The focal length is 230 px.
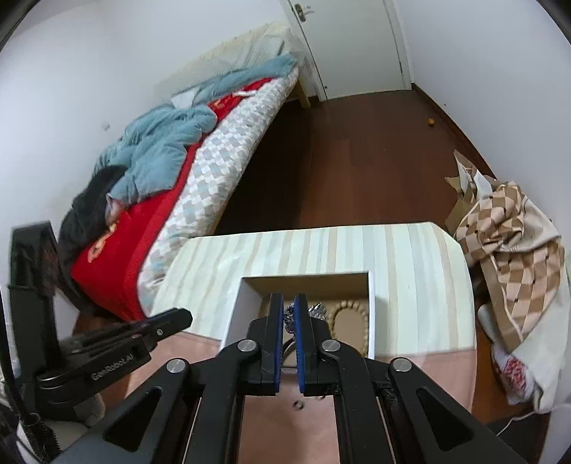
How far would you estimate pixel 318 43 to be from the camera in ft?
5.007

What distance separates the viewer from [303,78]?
184.3 centimetres

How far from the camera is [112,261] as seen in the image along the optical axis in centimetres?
52.4

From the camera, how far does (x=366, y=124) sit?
1.461 metres

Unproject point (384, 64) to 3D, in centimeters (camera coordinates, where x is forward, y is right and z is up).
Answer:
(154.9, 89.3, 155.3)

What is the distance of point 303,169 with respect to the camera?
1334 mm

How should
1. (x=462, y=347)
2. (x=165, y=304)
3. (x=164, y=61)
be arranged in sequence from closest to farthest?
(x=462, y=347) < (x=165, y=304) < (x=164, y=61)

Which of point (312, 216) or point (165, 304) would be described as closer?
point (165, 304)

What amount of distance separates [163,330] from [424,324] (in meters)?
0.299

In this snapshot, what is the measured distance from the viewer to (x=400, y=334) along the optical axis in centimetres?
25.2

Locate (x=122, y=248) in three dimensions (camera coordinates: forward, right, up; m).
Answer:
(0.536, -0.465, -0.042)

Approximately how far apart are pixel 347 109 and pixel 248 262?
179.1 cm

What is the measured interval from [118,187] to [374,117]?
1685 millimetres

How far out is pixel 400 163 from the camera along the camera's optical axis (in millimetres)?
1092

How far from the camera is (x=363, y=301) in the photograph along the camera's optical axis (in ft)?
0.973

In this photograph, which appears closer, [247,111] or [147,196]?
[147,196]

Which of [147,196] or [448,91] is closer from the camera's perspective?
[147,196]

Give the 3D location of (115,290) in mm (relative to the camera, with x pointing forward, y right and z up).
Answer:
(483, -463, -154)

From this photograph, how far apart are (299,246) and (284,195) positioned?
860mm

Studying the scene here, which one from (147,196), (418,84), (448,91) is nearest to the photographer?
(147,196)

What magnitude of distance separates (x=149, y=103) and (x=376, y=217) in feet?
8.570

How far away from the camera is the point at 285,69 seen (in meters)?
1.385
